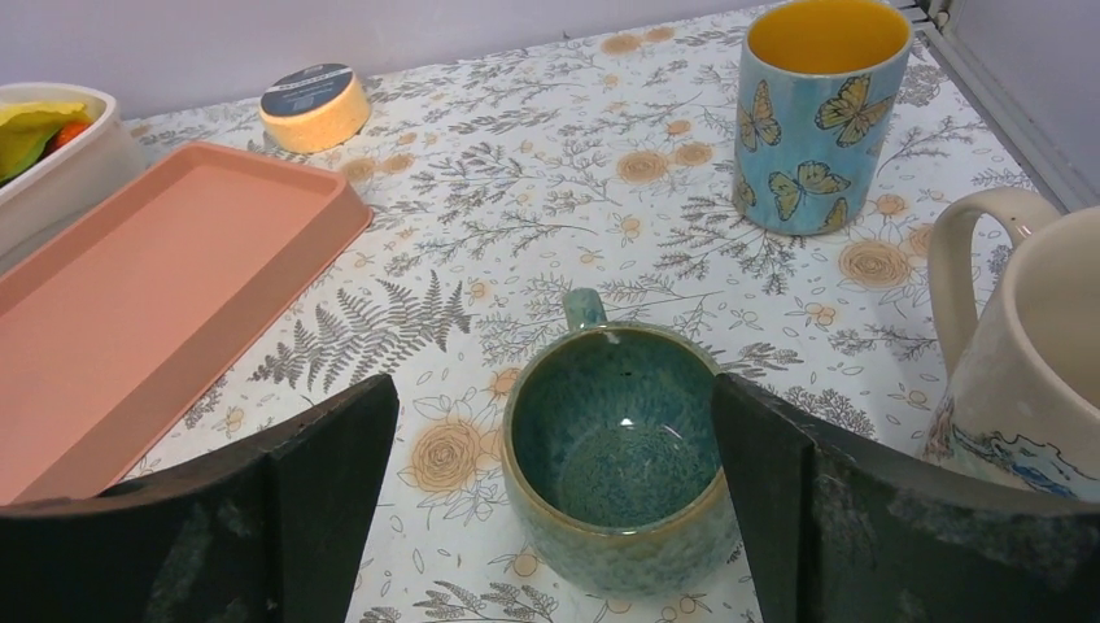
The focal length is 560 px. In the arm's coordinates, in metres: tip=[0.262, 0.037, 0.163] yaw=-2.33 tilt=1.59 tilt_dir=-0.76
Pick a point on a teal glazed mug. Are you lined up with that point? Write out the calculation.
Teal glazed mug: at (620, 502)
Where the gripper would land if lowered vertically: (622, 564)
Error right in the image ≈ 0.005 m
Error up in the image ≈ 0.015 m
Image right, in the arm's axes = (cos(yaw), sin(yaw)) = (cos(-2.33), sin(-2.33)) = (-0.688, -0.725)
Image up, in the arm's axes = (-sin(yaw), cos(yaw)) = (0.725, -0.688)
Move = error right × image right + error up × image up = 0.005 × (-0.688, -0.725) + 0.015 × (0.725, -0.688) = (0.007, -0.014) m
Target = tip + move = (0.262, 0.037) + (0.007, -0.014) = (0.269, 0.023) m
Distance to move = √(0.007² + (-0.014)²) = 0.016 m
Lined up (within 0.02 m)? 0.016 < 0.02, so yes
